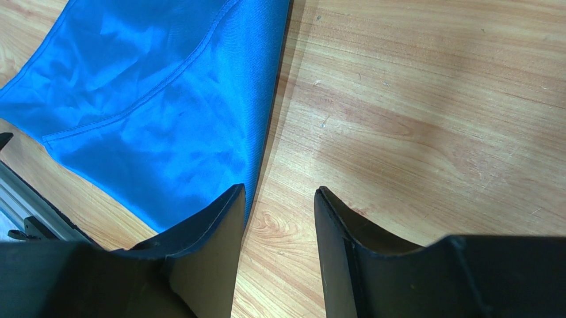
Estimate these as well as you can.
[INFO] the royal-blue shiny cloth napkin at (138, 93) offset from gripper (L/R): 13 cm left.
